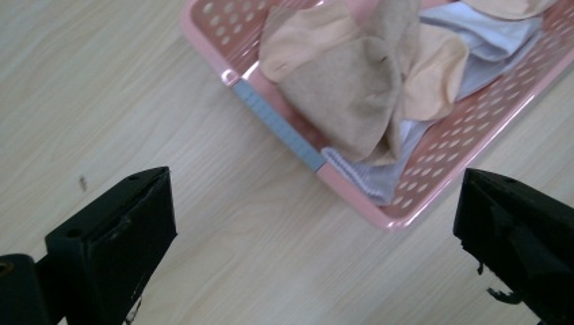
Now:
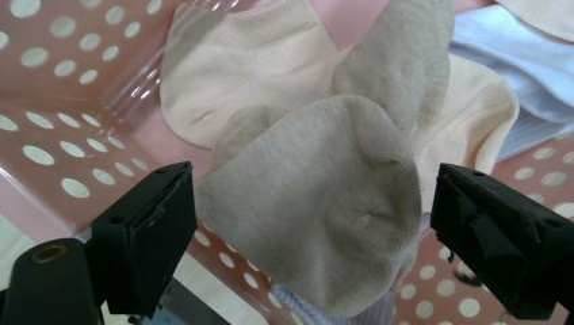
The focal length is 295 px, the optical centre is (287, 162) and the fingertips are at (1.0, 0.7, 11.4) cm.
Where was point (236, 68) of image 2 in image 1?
[301, 39]
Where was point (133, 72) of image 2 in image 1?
[246, 41]
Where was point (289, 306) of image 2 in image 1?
[331, 163]
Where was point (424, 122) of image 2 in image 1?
[407, 53]
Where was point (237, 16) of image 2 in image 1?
[303, 11]
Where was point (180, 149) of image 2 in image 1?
[264, 85]
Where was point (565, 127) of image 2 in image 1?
[505, 66]
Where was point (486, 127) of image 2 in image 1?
[451, 65]
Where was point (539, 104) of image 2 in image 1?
[485, 52]
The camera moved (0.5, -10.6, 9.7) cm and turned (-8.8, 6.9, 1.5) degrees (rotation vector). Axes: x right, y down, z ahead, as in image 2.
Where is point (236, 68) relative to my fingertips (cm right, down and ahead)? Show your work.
Match in image 1: (301, 39)
Lens distortion: small
Without the rotation = (301, 39) rotated by (8.8, -6.9, -1.5) degrees = (261, -19)
Parallax in y = -19 - 68 = -87 px
Pixels from centre = -19 - 162 = -181 px
Depth = (focal length · move down - pixels from centre · move ahead) / parallax = (295 · (-10.6) - (-181) · 9.7) / (-87) = (-3127 - (-1755.7)) / (-87) = -1371.3 / (-87) = 15.8 cm
Right of the camera = (x - centre x) · depth / focal length = (236 - 287) · 15.8 / 295 = -2.7 cm
Down from the camera = (y - centre y) · depth / focal length = (68 - 162) · 15.8 / 295 = -5.0 cm
Offset = (right, down, depth) - fingertips = (-2.7, -5.0, 15.8) - (1.0, 0.7, 11.4) = (-3.7, -5.7, 4.4) cm
Between the fingers? no
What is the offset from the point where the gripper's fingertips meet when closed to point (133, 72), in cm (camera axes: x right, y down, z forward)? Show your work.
Match in image 1: (246, 41)
Lens distortion: small
Without the rotation = (246, 41) rotated by (8.8, -6.9, -1.5) degrees = (200, -18)
Parallax in y = -18 - 72 = -90 px
Pixels from centre = -18 - 162 = -180 px
Depth = (focal length · move down - pixels from centre · move ahead) / parallax = (295 · (-10.6) - (-180) · 9.7) / (-90) = (-3127 - (-1746)) / (-90) = -1381 / (-90) = 15.3 cm
Right of the camera = (x - centre x) · depth / focal length = (133 - 287) · 15.3 / 295 = -8.0 cm
Down from the camera = (y - centre y) · depth / focal length = (72 - 162) · 15.3 / 295 = -4.7 cm
Offset = (right, down, depth) - fingertips = (-8.0, -4.7, 15.3) - (1.0, 0.7, 11.4) = (-9.0, -5.4, 3.9) cm
Between the fingers? no
